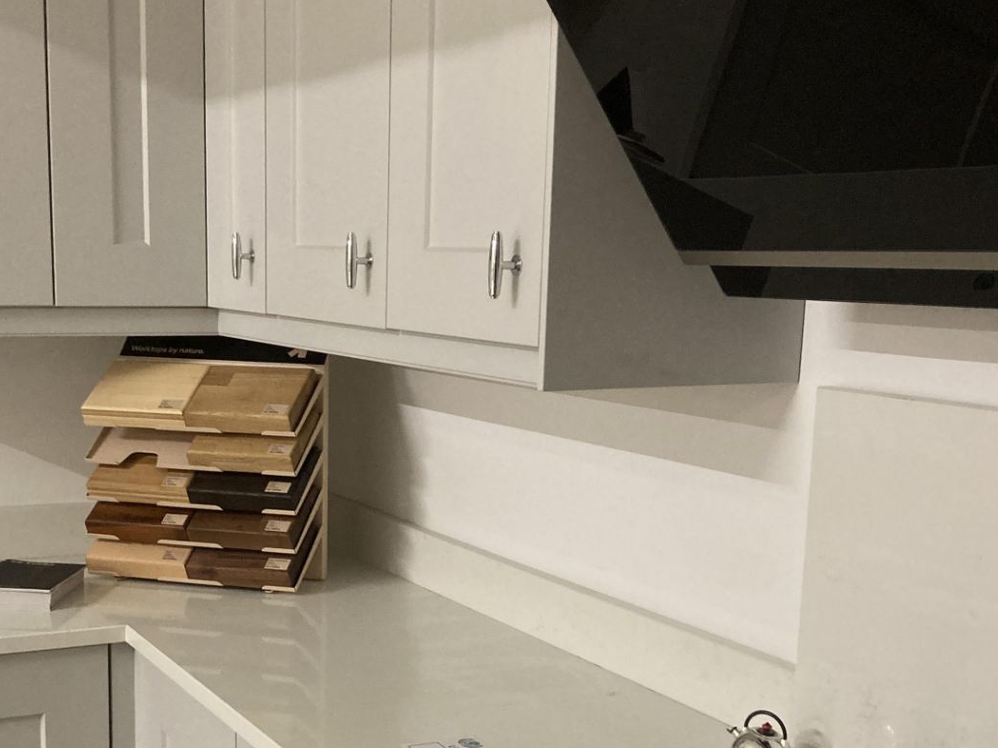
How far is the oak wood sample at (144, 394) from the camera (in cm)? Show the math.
Endpoints: (83, 421), (206, 364)
Actual size ~ 23.7 cm
Apparent size = sqrt((206 - 83)**2 + (421 - 364)**2) = 136 px
Focal length ~ 1490 px
Depth = focal length * actual size / apparent size = 1490 * 23.7 / 136 = 259.7 cm
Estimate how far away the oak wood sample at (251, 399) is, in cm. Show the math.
Endpoints: (189, 398), (309, 403)
Actual size ~ 20.5 cm
Apparent size = sqrt((309 - 189)**2 + (403 - 398)**2) = 120 px
Depth = focal length * actual size / apparent size = 1490 * 20.5 / 120 = 254.5 cm
